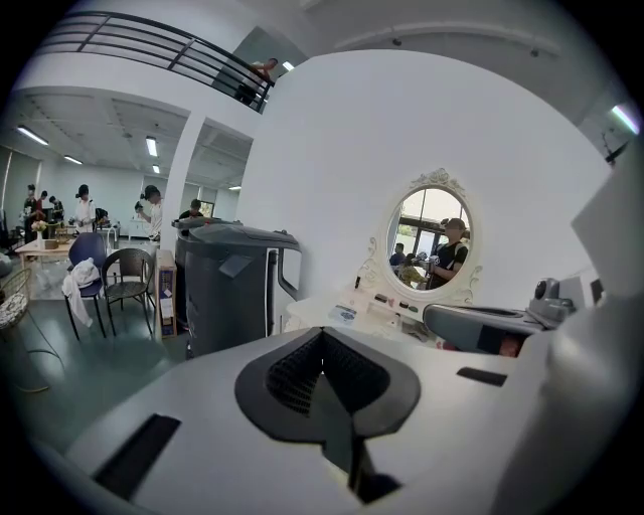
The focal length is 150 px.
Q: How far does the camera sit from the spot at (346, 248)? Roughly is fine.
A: 0.96 metres
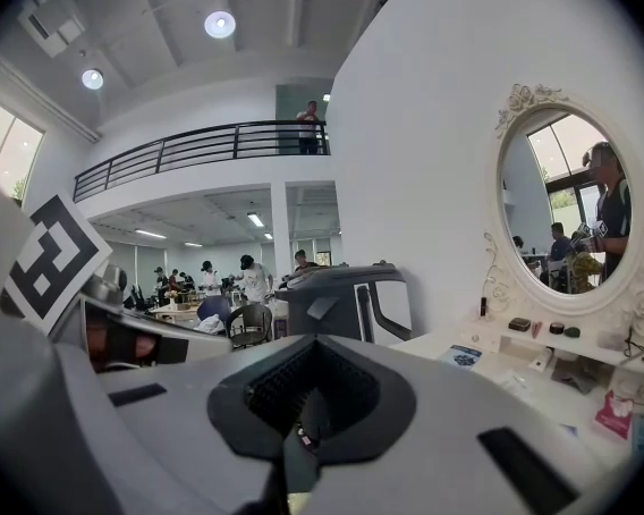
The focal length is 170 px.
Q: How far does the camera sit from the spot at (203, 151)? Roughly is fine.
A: 2.31 metres
